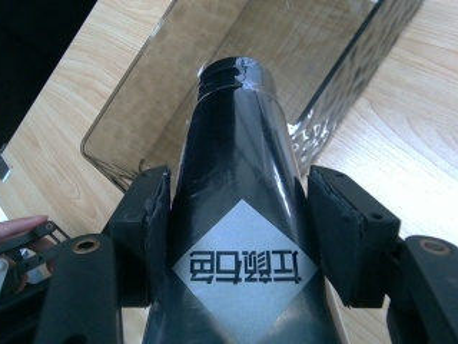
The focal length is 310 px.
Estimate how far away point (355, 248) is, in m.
0.07
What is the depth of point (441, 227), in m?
0.20
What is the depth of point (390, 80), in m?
0.24
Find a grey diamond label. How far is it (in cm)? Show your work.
Position in the image: (245, 268)
Endpoints: (207, 233), (284, 310)
Size in pixels = √((284 - 207)² + (310 - 233)²) = 109 px
Actual size ≈ 2.6 cm
Distance = focal length · actual size / size in pixels = 310 · 2.6 / 109 = 7.4 cm
